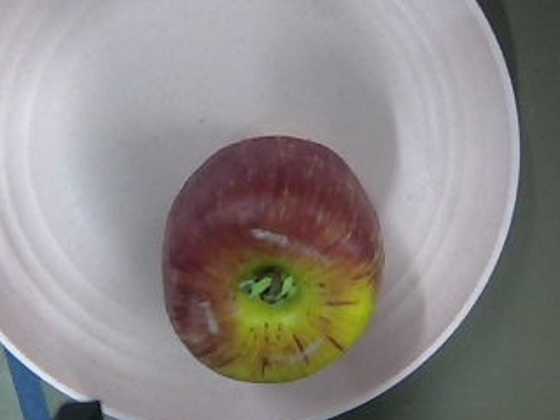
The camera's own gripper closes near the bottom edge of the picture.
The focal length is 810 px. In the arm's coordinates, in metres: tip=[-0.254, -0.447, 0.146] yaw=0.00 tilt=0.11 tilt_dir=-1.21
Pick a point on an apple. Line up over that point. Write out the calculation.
Apple: at (272, 249)
Spot straight below the gripper: (316, 273)
Offset right in the image ≈ -0.012 m
Offset up in the image ≈ 0.008 m
Image right, in the arm's axes = (cos(yaw), sin(yaw)) = (cos(0.00), sin(0.00)) = (1.000, 0.000)
Image up, in the arm's axes = (-sin(yaw), cos(yaw)) = (0.000, 1.000)
Move = offset right × image right + offset up × image up = -0.012 × (1.000, 0.000) + 0.008 × (0.000, 1.000) = (-0.012, 0.008) m
Goal = tip + move = (-0.254, -0.447) + (-0.012, 0.008) = (-0.266, -0.439) m
Distance to move = √((-0.012)² + 0.008²) = 0.014 m
Lined up before the move (within 0.02 m)? 0.014 < 0.02, so yes
